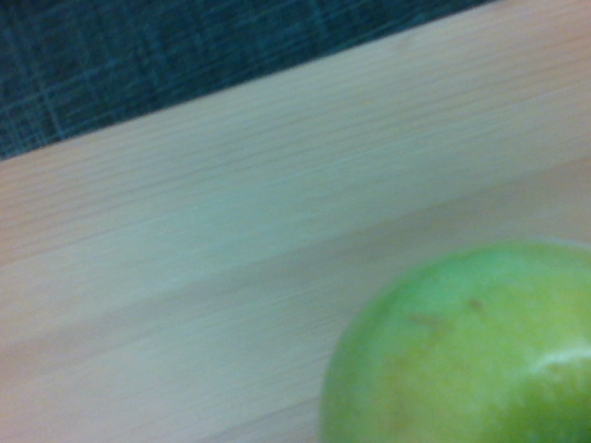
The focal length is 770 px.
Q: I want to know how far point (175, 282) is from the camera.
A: 266 millimetres.
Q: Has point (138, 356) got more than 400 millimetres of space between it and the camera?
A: No.
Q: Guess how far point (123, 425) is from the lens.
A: 268 millimetres.
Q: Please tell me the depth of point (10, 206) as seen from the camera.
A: 265 millimetres.
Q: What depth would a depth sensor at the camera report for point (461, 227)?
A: 267 millimetres.
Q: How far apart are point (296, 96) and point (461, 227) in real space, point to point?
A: 73 millimetres.
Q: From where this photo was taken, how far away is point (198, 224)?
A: 265 millimetres.
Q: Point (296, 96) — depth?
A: 267 millimetres.
